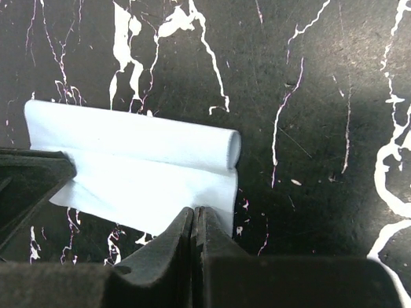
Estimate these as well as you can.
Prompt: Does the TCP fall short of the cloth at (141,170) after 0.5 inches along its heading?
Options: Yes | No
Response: Yes

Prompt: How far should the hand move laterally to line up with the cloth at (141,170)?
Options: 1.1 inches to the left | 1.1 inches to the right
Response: 1.1 inches to the left

